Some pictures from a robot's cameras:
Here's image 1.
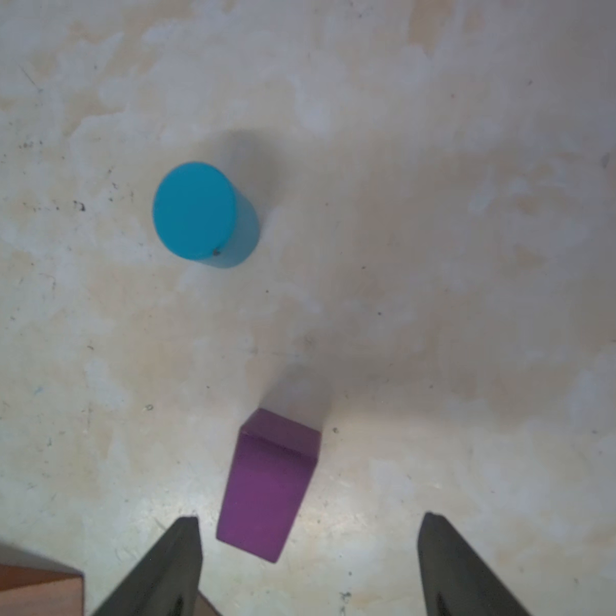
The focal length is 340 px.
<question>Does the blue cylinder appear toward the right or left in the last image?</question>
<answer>left</answer>
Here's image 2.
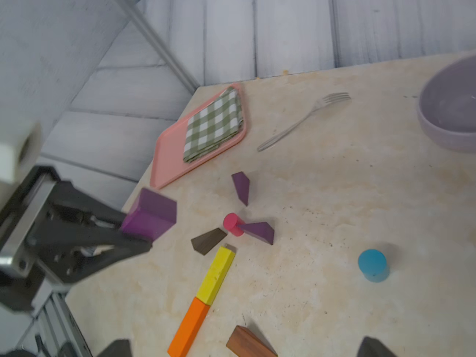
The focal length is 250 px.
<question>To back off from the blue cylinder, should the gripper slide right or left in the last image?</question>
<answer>left</answer>
